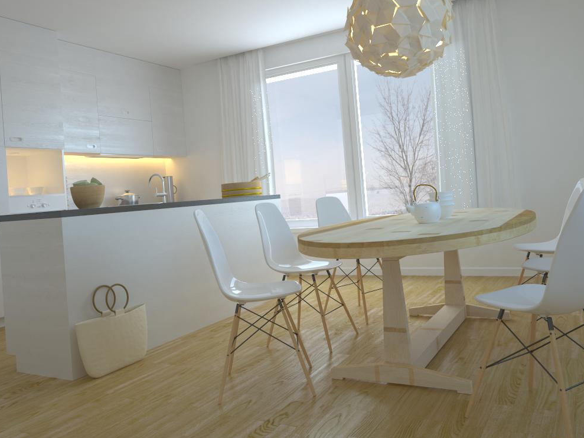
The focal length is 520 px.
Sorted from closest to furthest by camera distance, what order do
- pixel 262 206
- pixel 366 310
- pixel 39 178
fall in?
1. pixel 262 206
2. pixel 366 310
3. pixel 39 178

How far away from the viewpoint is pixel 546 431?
6.45 ft

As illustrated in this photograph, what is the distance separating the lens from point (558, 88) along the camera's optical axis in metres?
4.68

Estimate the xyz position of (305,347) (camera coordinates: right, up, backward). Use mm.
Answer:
(83, -782, -3242)

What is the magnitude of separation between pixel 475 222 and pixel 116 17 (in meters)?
3.81

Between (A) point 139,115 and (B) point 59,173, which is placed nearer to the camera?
(B) point 59,173

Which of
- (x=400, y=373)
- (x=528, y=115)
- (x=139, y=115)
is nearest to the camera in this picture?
(x=400, y=373)

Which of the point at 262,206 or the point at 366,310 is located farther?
the point at 366,310

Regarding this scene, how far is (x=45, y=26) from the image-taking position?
484cm

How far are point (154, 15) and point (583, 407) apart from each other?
446cm

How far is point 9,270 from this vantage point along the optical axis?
3208 mm

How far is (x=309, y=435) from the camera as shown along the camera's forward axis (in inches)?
82.3

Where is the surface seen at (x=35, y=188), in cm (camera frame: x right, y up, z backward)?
(-248, 30, -505)

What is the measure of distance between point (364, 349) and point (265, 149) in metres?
3.52

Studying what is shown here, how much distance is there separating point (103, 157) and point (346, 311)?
12.6 ft

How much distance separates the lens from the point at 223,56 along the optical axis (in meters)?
6.32

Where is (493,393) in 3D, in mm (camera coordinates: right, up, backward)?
(884, -761, -2340)

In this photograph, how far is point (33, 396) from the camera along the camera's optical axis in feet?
9.10

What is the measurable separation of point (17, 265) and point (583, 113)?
15.2ft

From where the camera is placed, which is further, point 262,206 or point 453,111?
point 453,111

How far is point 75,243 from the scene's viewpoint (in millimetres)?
3016

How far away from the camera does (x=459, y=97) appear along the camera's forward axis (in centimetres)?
502

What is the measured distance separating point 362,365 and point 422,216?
2.73 feet
